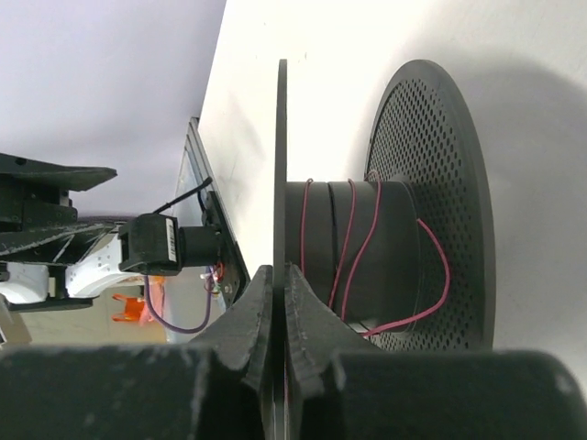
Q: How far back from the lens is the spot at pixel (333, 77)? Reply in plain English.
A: Seen from the camera, the spot at pixel (333, 77) lies at a depth of 351 mm.
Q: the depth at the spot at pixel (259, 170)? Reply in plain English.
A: The camera is separated from the spot at pixel (259, 170) by 491 mm.
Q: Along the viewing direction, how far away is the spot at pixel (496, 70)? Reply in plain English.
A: Relative to the camera, the spot at pixel (496, 70) sits at a depth of 216 mm.
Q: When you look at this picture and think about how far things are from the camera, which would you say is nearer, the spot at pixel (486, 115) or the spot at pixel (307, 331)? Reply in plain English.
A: The nearer to the camera, of the spot at pixel (486, 115) and the spot at pixel (307, 331), is the spot at pixel (307, 331).
